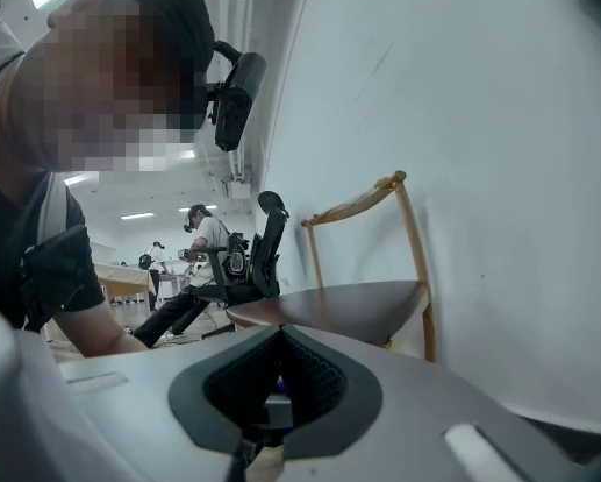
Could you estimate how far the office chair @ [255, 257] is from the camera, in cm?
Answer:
121.8
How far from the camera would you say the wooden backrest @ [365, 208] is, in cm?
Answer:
53.7
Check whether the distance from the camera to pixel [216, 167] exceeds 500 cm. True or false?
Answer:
False
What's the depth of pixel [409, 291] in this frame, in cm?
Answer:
29.8
